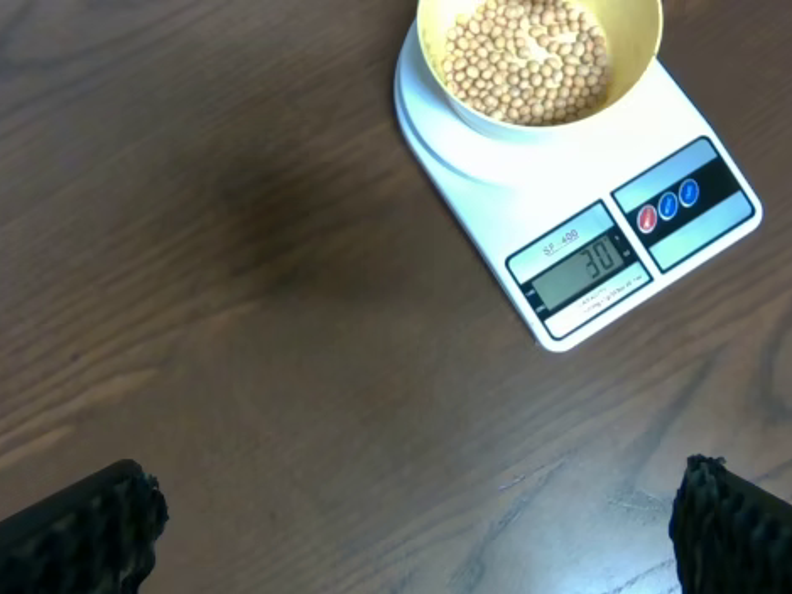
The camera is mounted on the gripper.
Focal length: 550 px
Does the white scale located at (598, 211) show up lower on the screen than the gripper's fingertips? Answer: no
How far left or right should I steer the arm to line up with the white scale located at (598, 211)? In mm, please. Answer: right: 101mm
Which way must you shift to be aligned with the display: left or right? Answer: right
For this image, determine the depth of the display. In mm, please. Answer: approximately 310mm
